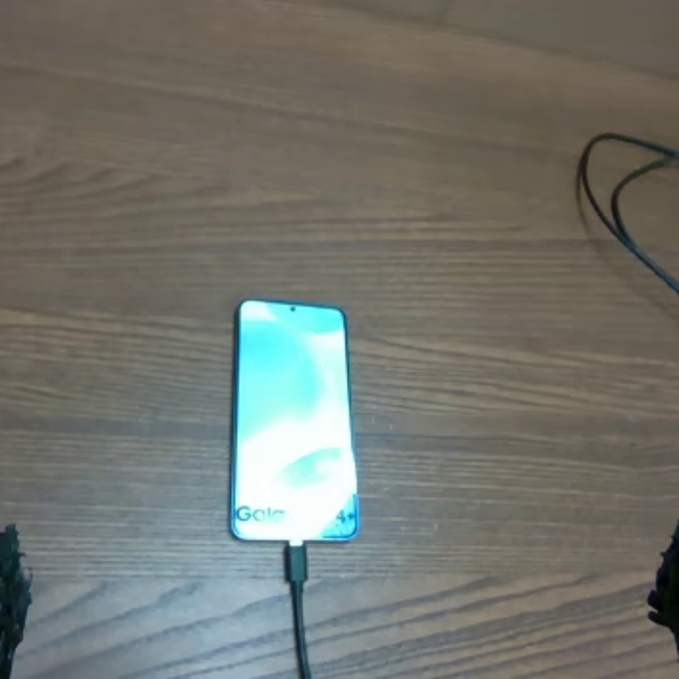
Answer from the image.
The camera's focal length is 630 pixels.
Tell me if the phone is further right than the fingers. No
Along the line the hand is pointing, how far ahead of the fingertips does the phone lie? 9.3 inches
